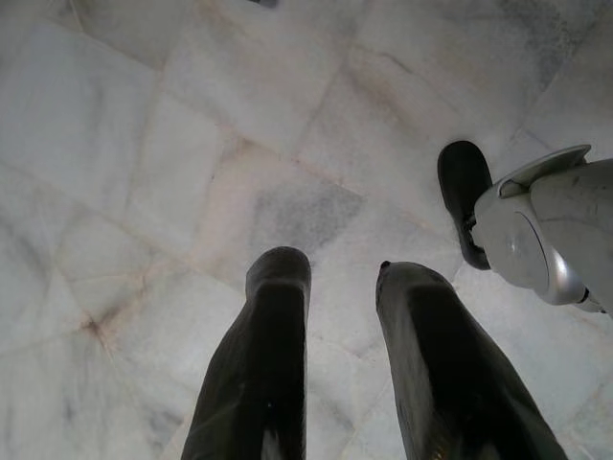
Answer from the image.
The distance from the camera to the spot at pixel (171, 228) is 69.8 centimeters.
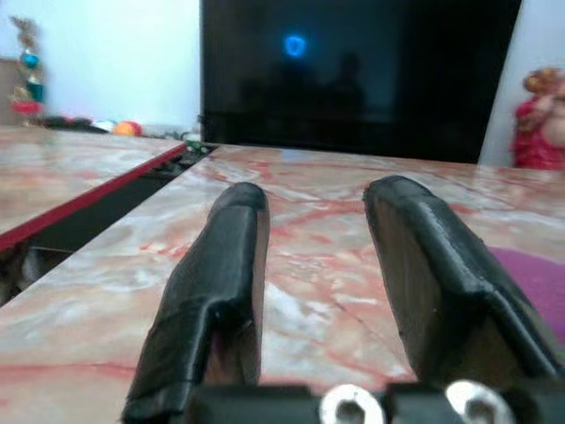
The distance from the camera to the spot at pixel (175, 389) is 5.5 centimeters.
